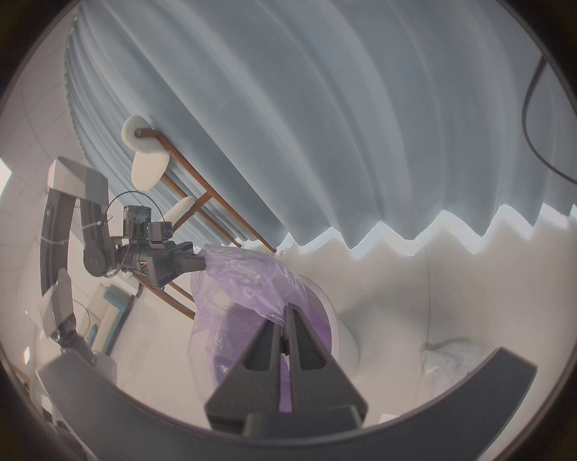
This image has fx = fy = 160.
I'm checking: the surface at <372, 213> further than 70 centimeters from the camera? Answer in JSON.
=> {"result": false}
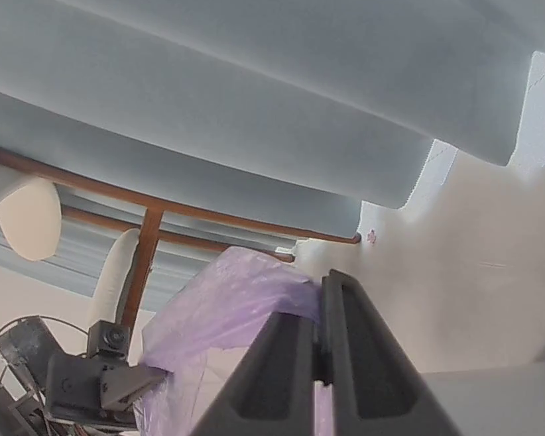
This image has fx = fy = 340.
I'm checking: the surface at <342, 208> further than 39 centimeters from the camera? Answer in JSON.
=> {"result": true}
